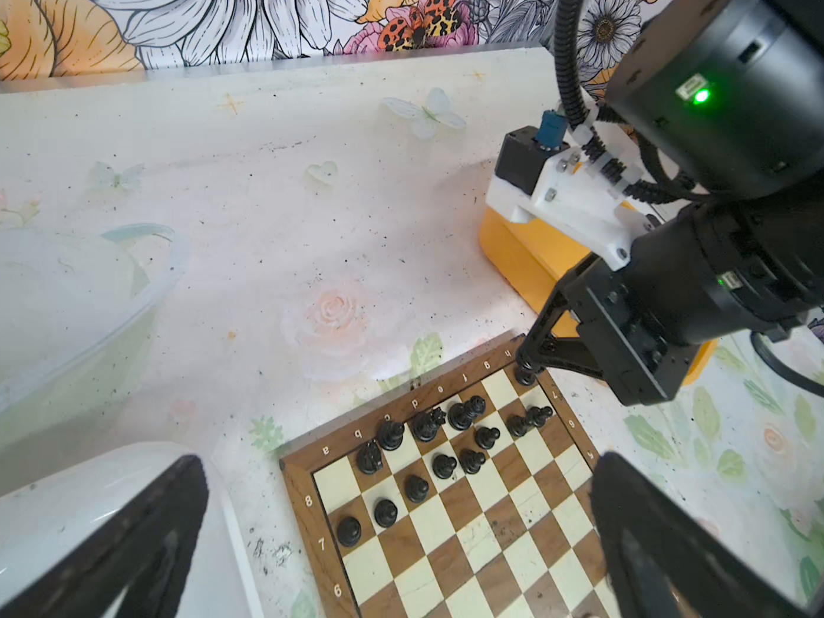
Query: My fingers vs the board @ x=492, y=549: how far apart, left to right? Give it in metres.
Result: Right 0.067 m
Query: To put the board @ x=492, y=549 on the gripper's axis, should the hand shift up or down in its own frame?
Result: Down
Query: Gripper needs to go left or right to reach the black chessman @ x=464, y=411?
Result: Right
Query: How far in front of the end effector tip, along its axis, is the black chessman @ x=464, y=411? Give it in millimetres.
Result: 166 mm
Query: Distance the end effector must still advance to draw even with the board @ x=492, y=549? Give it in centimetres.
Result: 10.2 cm
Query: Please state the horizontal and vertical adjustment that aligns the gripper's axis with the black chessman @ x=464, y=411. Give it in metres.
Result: Right 0.053 m, down 0.158 m
